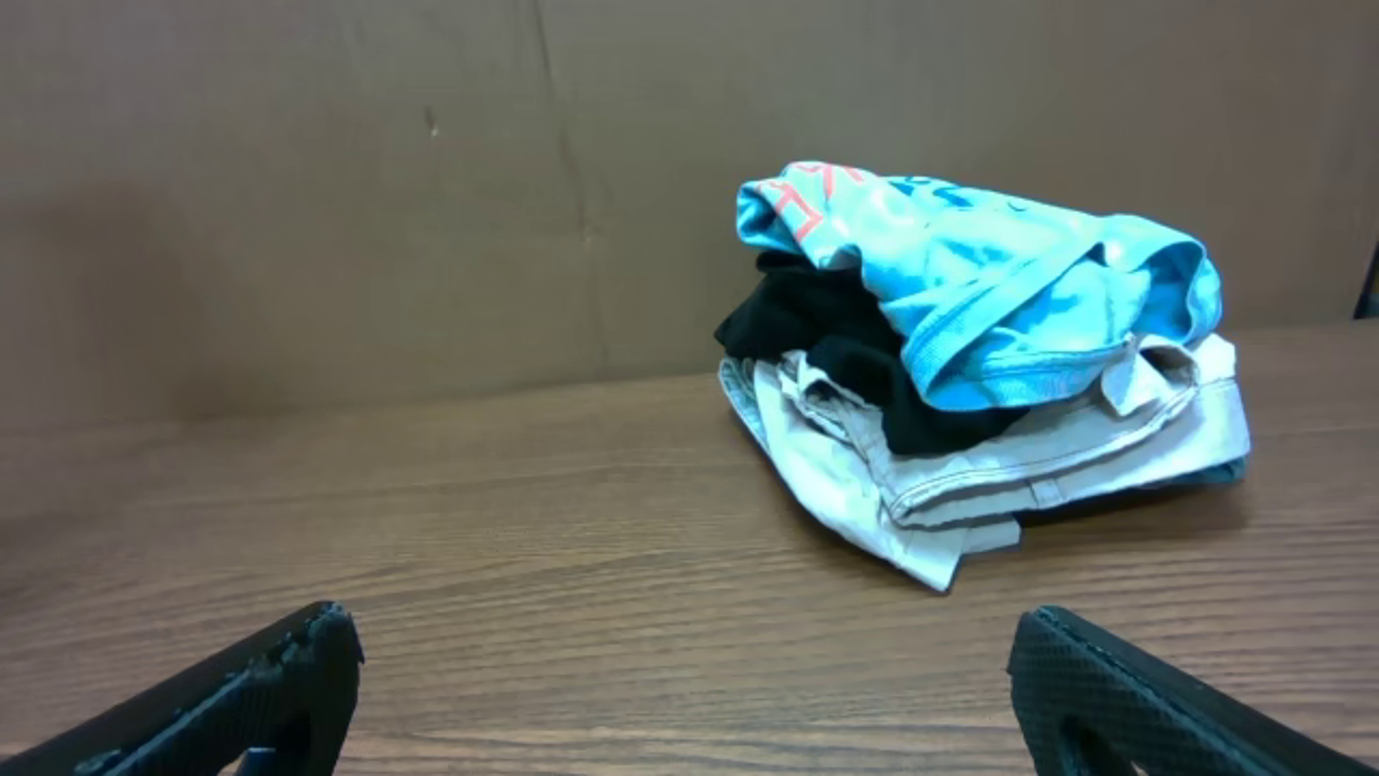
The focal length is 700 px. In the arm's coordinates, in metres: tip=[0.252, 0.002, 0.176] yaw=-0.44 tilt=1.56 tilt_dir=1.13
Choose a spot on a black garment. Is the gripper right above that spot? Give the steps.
Black garment: at (811, 311)
Going straight down, the gripper lands: below the picture
Error right in the picture ≈ 0.070 m
Error up in the picture ≈ 0.342 m
Picture right, in the arm's axes = (cos(yaw), sin(yaw)) = (cos(-0.44), sin(-0.44)) = (0.905, -0.426)
Picture up, in the arm's axes = (-sin(yaw), cos(yaw)) = (0.426, 0.905)
Move = error right * picture right + error up * picture up = 0.070 * (0.905, -0.426) + 0.342 * (0.426, 0.905) = (0.209, 0.280) m
New position = tip + move = (0.252, 0.002) + (0.209, 0.280) = (0.461, 0.282) m
Length of the move = sqrt(0.209^2 + 0.280^2) = 0.349 m
Lined up (within 0.02 m)? 0.349 >= 0.02, so no
